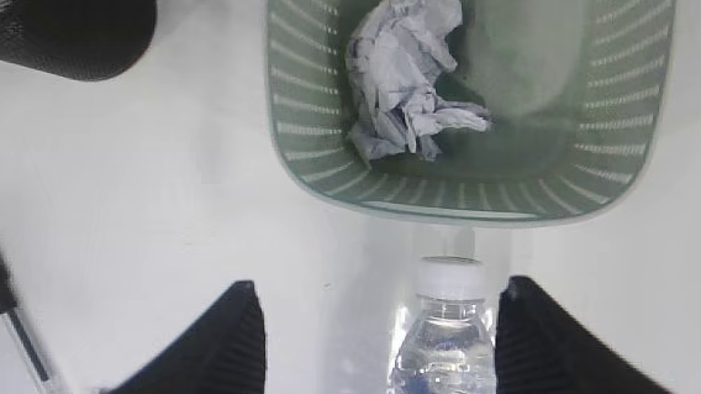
| fingertip-to-pen holder at pixel x=57, y=1 displacement | 13.6 cm to the left / 2.9 cm up / 17.9 cm forward. |
| the crumpled waste paper at pixel x=404, y=79 forward offset from fingertips along the approach axis | 16.7 cm. |
| hand lateral shift for the basket at pixel x=306, y=82 | 2.8 cm to the left. |
